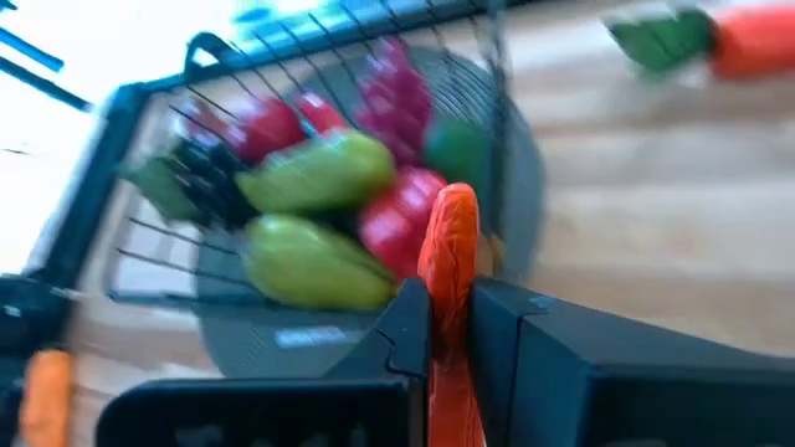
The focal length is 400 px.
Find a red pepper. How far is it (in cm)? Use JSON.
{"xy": [393, 221], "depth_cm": 23.8}
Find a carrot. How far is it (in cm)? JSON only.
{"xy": [47, 380], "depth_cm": 44.8}
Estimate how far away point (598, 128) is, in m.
0.306
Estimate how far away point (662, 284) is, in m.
0.254
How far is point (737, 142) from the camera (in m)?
0.264
